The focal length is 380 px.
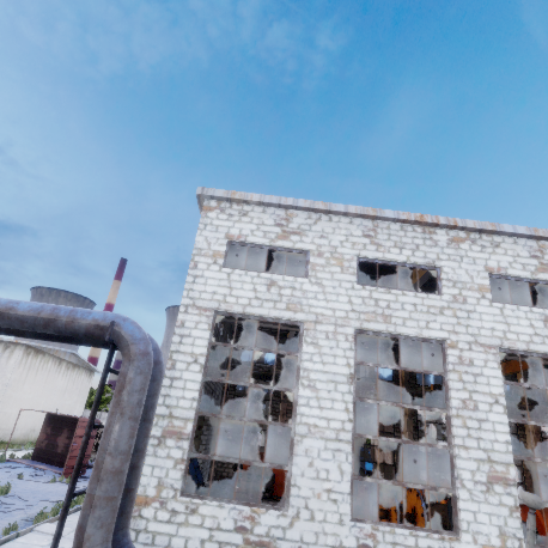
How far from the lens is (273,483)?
71.2 feet

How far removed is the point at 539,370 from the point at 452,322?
78.7 feet

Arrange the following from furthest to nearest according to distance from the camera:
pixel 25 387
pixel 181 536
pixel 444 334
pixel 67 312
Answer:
pixel 25 387
pixel 444 334
pixel 181 536
pixel 67 312

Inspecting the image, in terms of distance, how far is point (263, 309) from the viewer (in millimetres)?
12371

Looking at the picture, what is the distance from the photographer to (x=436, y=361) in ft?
100

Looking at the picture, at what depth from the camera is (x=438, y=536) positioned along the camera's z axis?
1036cm

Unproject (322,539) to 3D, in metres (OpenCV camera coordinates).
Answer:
(1.22, 6.73, 10.18)

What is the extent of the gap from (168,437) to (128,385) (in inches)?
179

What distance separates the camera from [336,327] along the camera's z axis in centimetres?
1228

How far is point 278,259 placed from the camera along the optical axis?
1823 cm

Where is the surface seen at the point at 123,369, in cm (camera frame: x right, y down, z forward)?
(-282, 177, 720)

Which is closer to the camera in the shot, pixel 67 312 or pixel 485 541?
pixel 67 312

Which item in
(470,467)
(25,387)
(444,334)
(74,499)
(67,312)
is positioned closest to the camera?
(67,312)

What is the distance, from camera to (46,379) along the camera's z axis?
36.5 m

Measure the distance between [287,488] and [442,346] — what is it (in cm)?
631

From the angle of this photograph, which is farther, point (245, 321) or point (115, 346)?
point (245, 321)

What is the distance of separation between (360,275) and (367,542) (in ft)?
38.7

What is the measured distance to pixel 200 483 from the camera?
13.8 m

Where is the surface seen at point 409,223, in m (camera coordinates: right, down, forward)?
(4.86, -1.85, 13.79)

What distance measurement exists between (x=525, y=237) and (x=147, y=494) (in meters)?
14.6

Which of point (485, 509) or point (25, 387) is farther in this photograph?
point (25, 387)

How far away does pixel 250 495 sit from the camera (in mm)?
21651

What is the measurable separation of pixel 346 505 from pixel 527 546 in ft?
20.9
